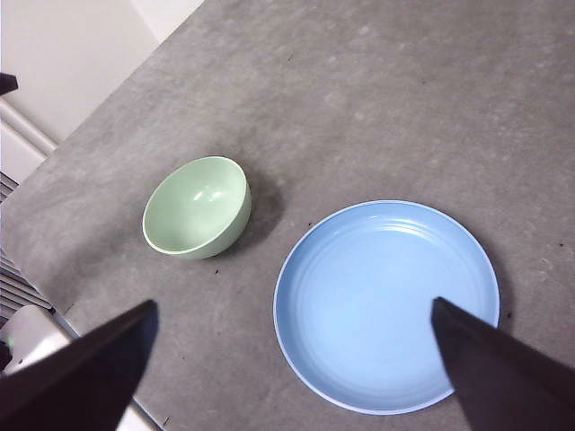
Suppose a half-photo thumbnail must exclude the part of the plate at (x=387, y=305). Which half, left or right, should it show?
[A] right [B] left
B
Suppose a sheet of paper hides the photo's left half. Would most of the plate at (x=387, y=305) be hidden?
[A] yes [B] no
B
